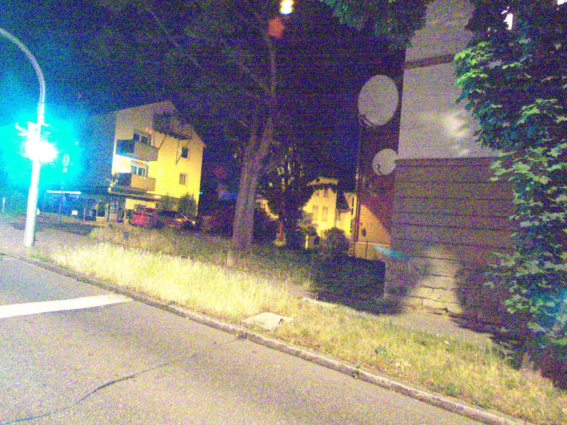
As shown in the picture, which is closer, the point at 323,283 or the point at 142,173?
the point at 323,283

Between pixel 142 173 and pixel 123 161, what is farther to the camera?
pixel 142 173

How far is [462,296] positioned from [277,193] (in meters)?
15.9

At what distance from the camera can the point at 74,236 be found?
12515mm

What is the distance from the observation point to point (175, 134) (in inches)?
1291

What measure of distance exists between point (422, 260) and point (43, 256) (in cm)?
809

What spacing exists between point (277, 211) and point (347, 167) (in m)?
28.9

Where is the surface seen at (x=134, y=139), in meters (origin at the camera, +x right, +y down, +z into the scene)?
(-15.17, -7.22, 35.17)

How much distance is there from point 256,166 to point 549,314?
9.31 m

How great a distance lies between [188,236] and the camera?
570 inches

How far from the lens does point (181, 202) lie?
3213 cm

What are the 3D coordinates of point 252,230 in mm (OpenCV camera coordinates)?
(-1069, 589, 12116)

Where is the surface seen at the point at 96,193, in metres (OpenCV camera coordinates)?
(-16.21, -1.62, 29.63)

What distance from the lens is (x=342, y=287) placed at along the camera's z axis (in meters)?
8.37

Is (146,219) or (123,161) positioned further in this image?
(123,161)

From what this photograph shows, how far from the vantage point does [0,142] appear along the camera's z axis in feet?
128

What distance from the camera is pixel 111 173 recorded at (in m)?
28.7

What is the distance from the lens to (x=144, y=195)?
31.9m

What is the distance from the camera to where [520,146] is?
4.13 meters

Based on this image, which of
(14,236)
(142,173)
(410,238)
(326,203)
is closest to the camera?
(410,238)

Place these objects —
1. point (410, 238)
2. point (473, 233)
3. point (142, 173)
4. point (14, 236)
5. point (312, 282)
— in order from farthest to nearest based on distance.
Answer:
point (142, 173)
point (14, 236)
point (312, 282)
point (410, 238)
point (473, 233)

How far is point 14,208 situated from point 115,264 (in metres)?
23.4

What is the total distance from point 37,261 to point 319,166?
52.7ft
